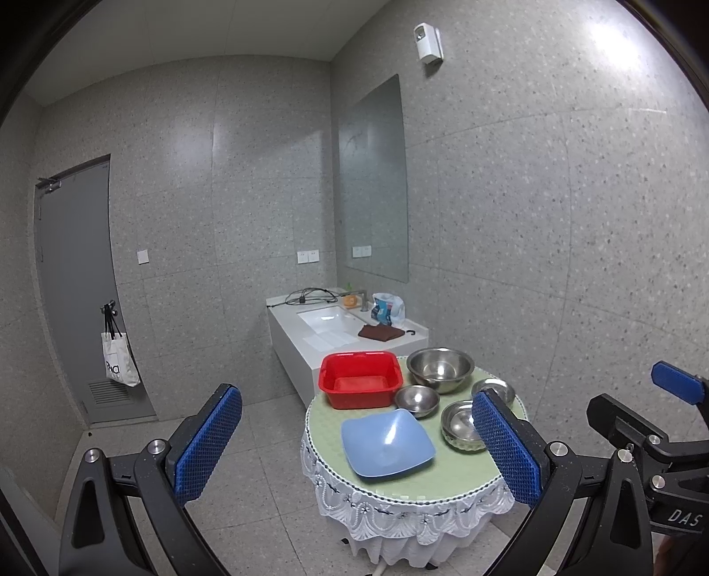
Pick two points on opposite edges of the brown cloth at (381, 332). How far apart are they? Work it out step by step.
Real span ≈ 20.6 cm
Endpoints: (362, 328), (400, 336)
Apparent span = sqrt((400 - 362)^2 + (336 - 328)^2) = 39 px
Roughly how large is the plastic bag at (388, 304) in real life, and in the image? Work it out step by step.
Real span ≈ 16.5 cm
Endpoints: (385, 324), (391, 294)
Apparent span = sqrt((391 - 385)^2 + (324 - 294)^2) = 31 px
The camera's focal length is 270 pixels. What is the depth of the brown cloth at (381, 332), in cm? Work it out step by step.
Depth = focal length * real span / apparent span = 270 * 20.6 / 39 = 142.6 cm
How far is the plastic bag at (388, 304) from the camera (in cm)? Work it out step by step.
Depth = focal length * real span / apparent span = 270 * 16.5 / 31 = 143.7 cm
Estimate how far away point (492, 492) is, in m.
0.420
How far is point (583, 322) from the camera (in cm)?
59.7
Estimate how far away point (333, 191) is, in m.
2.065
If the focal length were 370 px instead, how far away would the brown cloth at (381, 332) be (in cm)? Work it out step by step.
Depth = focal length * real span / apparent span = 370 * 20.6 / 39 = 195.4 cm
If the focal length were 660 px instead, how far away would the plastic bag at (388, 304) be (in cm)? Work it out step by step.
Depth = focal length * real span / apparent span = 660 * 16.5 / 31 = 351.3 cm
